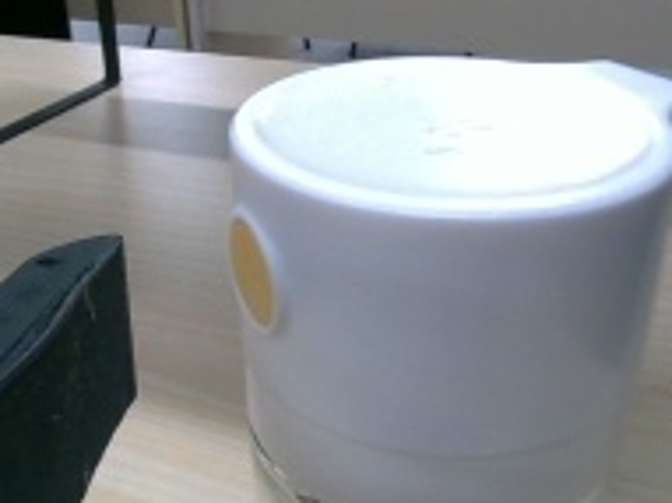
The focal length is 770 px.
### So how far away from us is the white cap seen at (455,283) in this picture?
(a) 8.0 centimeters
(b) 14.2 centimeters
a

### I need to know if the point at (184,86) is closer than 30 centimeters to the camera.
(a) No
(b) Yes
a

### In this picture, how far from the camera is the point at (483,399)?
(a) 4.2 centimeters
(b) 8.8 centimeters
b

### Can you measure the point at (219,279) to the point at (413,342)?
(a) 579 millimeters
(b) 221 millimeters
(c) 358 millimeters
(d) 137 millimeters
b

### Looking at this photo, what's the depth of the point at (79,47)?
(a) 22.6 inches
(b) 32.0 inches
a

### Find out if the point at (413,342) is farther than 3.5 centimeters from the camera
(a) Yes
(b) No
a

